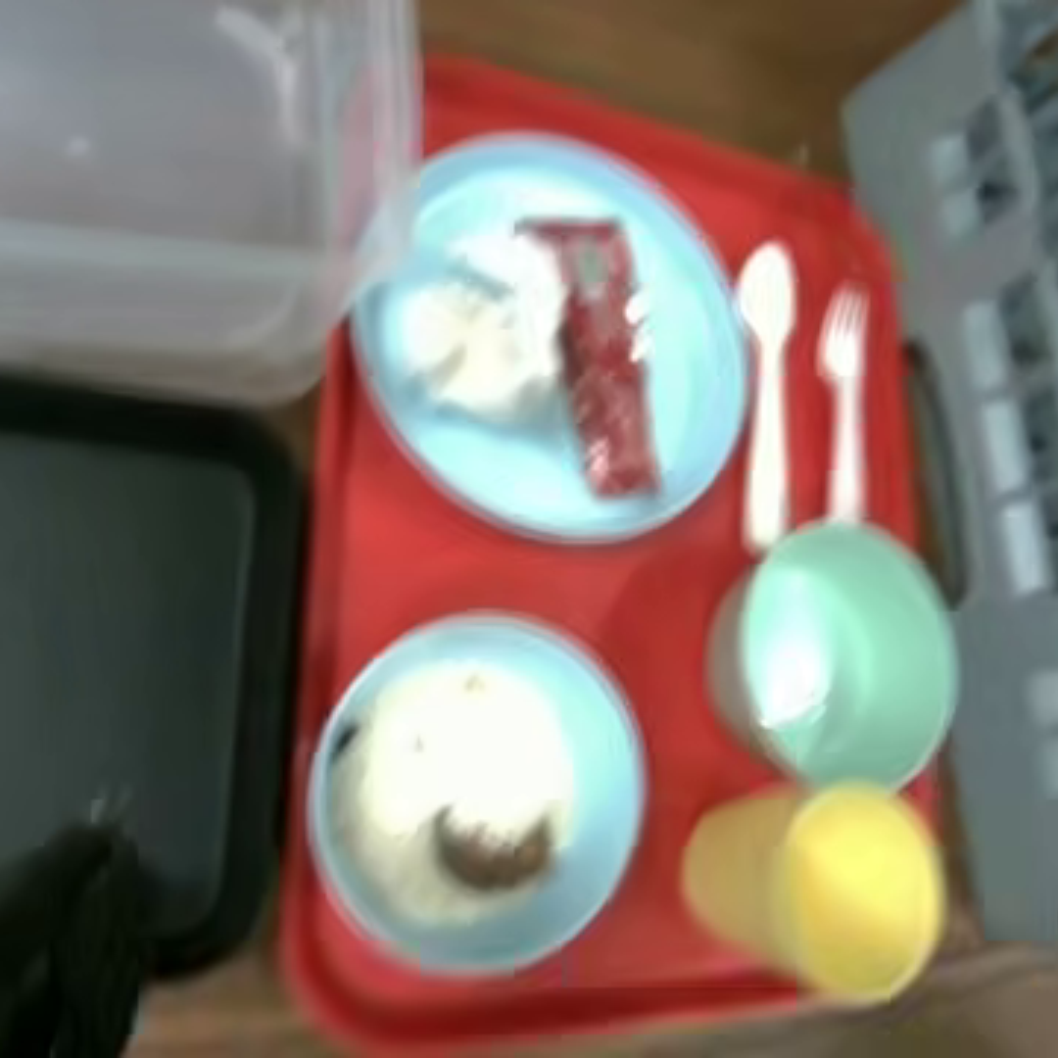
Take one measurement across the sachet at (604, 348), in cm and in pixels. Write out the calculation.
Actual size ≈ 13.5 cm
Edge pixels: (569, 217), (643, 492)
Apparent size = √((643 − 569)² + (492 − 217)²) = 285 px
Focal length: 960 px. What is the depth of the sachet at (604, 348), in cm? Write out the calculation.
Depth = focal length × actual size ÷ apparent size = 960 × 13.5 ÷ 285 = 45.5 cm
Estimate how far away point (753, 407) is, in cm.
47.3
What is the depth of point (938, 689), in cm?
43.8
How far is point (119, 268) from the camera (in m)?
0.267
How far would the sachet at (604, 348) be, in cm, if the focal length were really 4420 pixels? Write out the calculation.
Depth = focal length × actual size ÷ apparent size = 4420 × 13.5 ÷ 285 = 209.4 cm
